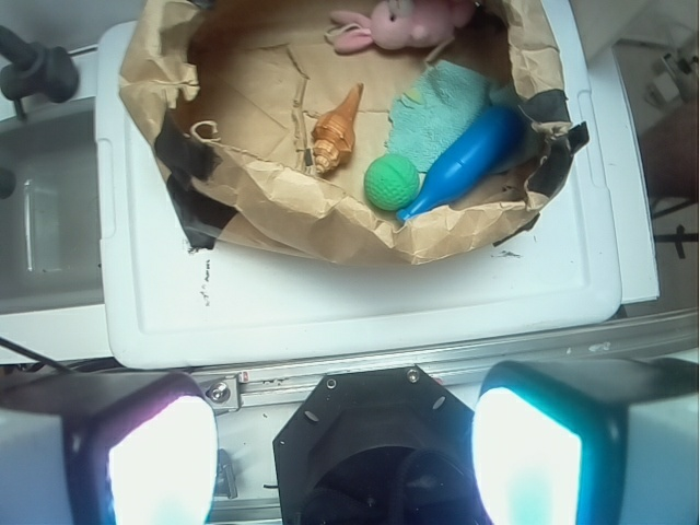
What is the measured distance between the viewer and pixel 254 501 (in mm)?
268

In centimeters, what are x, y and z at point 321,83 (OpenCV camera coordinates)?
(-0.9, -14.8, 28.7)

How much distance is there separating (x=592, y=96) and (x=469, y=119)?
117 mm

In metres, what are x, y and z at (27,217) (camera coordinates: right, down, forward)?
(-0.257, -0.043, 0.284)

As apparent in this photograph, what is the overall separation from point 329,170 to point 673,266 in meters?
0.30

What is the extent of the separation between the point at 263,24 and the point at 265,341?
0.25 m

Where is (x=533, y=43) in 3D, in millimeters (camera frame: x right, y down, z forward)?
(108, -121, 183)

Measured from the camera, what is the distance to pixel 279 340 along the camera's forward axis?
10.85 inches

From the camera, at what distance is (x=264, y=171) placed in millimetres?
179

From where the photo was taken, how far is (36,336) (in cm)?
28.0

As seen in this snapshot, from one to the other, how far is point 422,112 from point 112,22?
275 millimetres

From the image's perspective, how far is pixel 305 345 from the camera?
0.28m

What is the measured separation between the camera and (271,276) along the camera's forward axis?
10.96 inches

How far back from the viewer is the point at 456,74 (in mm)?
271

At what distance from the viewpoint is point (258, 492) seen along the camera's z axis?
27.1 cm

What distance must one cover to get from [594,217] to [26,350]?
0.47 m

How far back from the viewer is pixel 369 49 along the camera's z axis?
28.7cm

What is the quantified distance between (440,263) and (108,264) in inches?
10.24
